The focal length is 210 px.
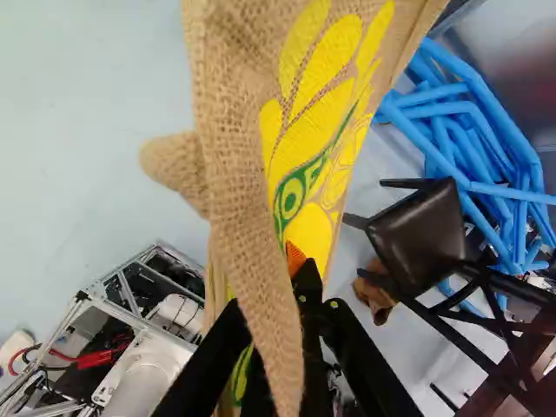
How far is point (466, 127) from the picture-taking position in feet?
3.50

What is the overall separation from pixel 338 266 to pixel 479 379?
1.76 meters

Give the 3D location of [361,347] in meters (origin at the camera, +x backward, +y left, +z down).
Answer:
(-0.100, -0.037, 0.063)

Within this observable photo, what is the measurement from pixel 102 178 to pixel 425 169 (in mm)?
1709

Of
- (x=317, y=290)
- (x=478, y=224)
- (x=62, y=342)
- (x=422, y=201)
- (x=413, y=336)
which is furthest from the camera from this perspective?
(x=413, y=336)

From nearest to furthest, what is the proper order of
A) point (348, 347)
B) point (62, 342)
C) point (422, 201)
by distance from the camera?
point (348, 347) → point (62, 342) → point (422, 201)

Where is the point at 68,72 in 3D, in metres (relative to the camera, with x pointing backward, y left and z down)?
(-0.844, 0.922, -0.619)

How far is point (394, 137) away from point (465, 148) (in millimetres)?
362

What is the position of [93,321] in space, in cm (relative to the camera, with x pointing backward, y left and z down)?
(-63.8, 59.8, 32.7)

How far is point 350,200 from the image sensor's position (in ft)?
3.85

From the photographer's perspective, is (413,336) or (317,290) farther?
(413,336)

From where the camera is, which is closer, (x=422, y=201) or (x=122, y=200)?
(x=422, y=201)

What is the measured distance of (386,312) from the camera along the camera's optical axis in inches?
39.29

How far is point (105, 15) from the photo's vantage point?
840mm

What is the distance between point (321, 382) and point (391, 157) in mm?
1329

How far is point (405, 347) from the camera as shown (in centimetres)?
144.1

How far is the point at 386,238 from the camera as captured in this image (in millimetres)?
782

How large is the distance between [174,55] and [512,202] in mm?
1899

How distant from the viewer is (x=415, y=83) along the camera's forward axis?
1.13 meters

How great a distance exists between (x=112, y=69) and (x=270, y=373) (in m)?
1.29

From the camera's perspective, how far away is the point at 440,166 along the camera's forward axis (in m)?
1.01

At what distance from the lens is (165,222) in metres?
1.00

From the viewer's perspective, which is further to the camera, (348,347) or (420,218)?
(420,218)
